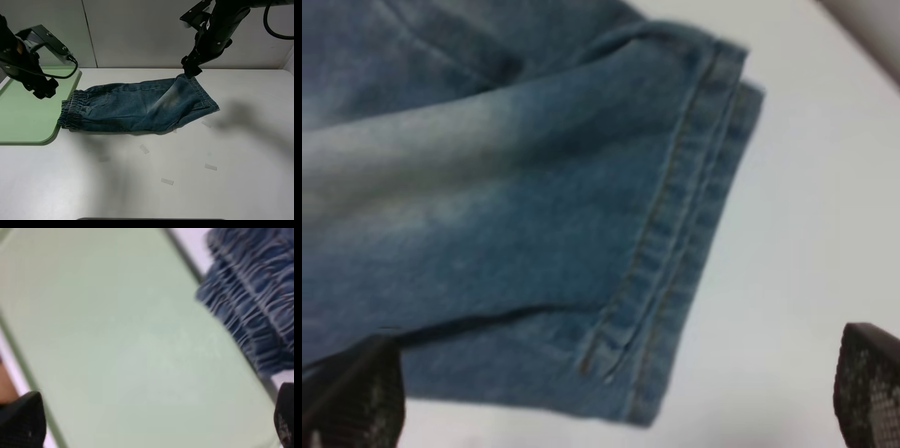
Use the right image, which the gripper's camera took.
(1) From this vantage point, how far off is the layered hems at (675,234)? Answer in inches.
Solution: 11.2
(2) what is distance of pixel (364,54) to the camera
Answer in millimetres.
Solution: 229
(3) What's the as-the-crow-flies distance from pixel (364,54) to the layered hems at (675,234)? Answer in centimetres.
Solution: 16.0
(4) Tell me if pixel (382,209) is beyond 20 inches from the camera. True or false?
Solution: false
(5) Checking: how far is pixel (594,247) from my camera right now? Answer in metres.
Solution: 0.273
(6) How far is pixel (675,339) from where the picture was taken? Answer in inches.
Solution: 11.4
